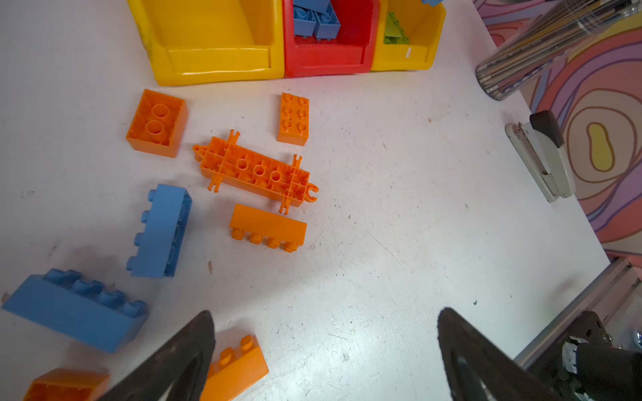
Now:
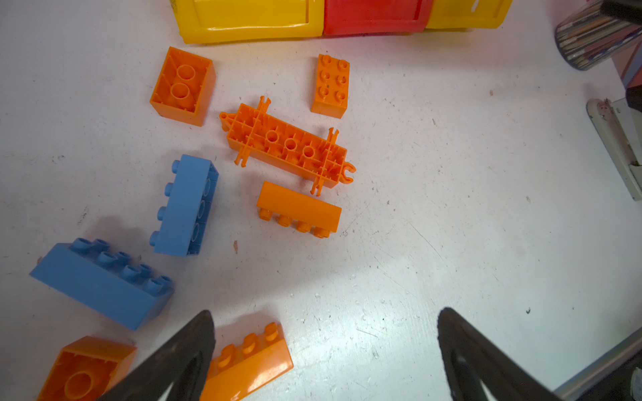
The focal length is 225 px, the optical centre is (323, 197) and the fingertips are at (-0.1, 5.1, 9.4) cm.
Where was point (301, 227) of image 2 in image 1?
[271, 243]
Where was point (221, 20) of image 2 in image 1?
[193, 66]
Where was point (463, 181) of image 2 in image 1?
[412, 195]
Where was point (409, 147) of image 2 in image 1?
[365, 167]
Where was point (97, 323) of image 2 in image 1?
[66, 355]
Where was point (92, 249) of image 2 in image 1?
[65, 279]
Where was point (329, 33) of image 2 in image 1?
[290, 76]
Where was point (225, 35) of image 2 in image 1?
[196, 78]
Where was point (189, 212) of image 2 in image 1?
[165, 236]
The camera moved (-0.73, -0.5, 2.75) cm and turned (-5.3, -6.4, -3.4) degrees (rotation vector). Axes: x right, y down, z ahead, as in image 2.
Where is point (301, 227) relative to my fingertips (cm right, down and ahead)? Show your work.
In image 1: (271, 243)
Lens distortion: small
Without the rotation = (271, 243) rotated by (5.3, 6.4, 3.4) degrees = (296, 219)
Shift in y = 219 - 227 = -8 px, too small to triangulate
Depth by eye ≈ 17.4 cm
Right of the camera = (x - centre x) * depth / focal length = (301 - 323) * 17.4 / 225 = -1.7 cm
Down from the camera = (y - centre y) * depth / focal length = (227 - 197) * 17.4 / 225 = 2.3 cm
Offset = (right, down, depth) - fingertips = (-1.7, 2.3, 17.4) - (-0.1, 5.1, 9.4) = (-1.6, -2.8, 8.0) cm
Between the fingers? no
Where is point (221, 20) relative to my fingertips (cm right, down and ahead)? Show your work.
In image 1: (193, 66)
Lens distortion: small
Without the rotation = (193, 66) rotated by (5.3, 6.4, 3.4) degrees = (226, 38)
Shift in y = 38 - 20 = 18 px
Pixels from centre = 38 - 197 = -159 px
Depth = (focal length * move down - pixels from centre * move ahead) / shift = (225 * (-0.5) - (-159) * 2.75) / 18 = (-112.5 - (-437.25)) / 18 = 324.75 / 18 = 18.0 cm
Right of the camera ≈ -8.2 cm
Down from the camera ≈ -13.2 cm
Offset = (right, down, depth) - fingertips = (-8.2, -13.2, 18.0) - (-0.1, 5.1, 9.4) = (-8.1, -18.3, 8.6) cm
Between the fingers? no
